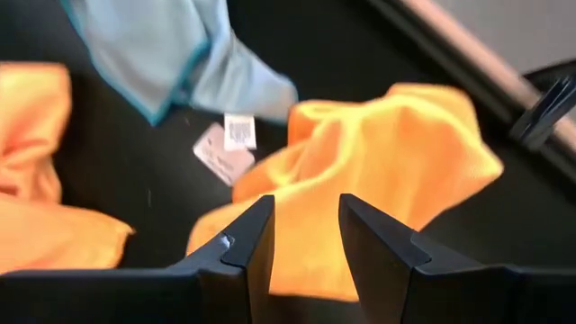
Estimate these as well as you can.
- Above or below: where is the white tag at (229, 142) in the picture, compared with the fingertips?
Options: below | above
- above
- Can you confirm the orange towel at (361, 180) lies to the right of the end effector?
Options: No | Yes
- Yes
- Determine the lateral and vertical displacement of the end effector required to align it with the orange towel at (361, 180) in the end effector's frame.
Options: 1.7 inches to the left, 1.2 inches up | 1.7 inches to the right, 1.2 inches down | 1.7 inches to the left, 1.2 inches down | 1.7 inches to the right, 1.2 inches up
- 1.7 inches to the right, 1.2 inches down
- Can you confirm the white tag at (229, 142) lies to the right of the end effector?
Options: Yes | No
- No
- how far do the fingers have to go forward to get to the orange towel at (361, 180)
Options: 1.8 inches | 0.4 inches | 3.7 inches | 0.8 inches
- 3.7 inches
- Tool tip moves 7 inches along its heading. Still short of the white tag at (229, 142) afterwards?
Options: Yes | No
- No
